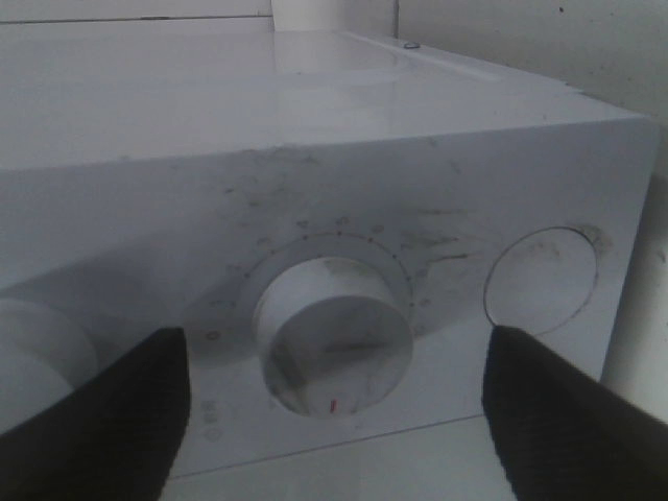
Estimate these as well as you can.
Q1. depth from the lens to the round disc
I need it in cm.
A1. 14.6 centimeters

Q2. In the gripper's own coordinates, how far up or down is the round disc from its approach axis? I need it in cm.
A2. up by 0.9 centimeters

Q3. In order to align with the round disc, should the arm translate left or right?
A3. right

